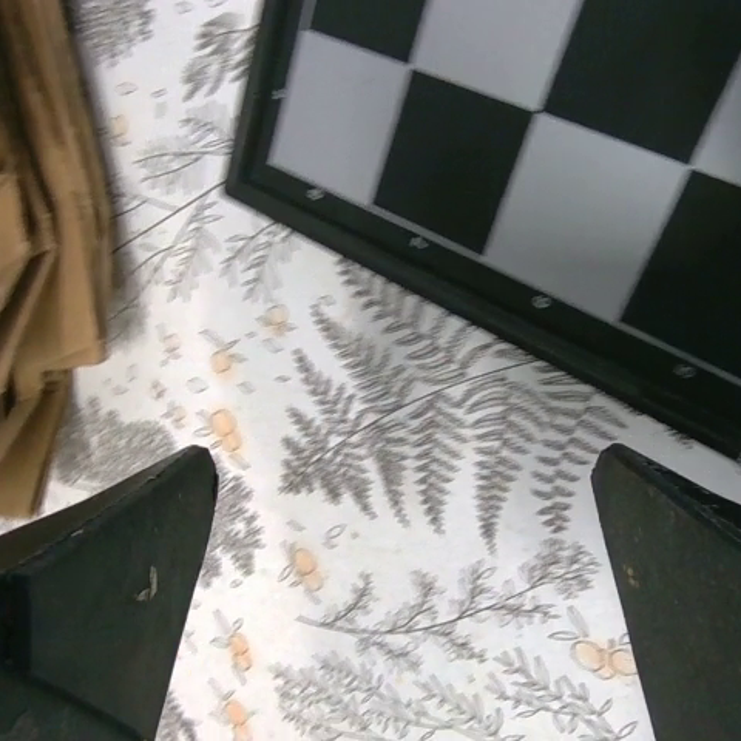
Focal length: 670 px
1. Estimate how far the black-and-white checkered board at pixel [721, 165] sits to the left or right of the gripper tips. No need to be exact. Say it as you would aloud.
right: six centimetres
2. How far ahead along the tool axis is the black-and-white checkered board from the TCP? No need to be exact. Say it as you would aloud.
four centimetres
